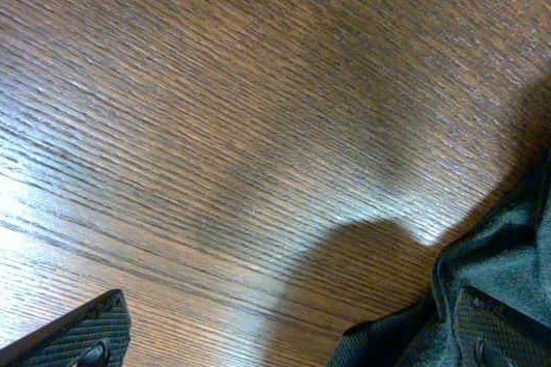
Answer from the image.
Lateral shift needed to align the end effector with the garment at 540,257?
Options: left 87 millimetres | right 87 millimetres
right 87 millimetres
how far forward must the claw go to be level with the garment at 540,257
23 millimetres.
